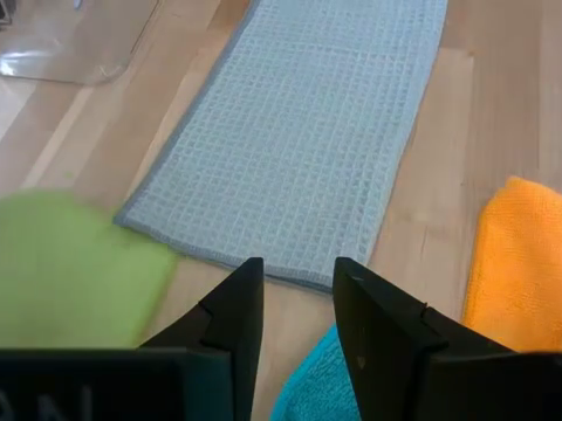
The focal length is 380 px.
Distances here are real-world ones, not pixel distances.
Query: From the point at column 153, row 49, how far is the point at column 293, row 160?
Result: 185 millimetres
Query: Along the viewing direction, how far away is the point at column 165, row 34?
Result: 359 millimetres
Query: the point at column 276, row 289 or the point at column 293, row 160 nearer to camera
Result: the point at column 276, row 289
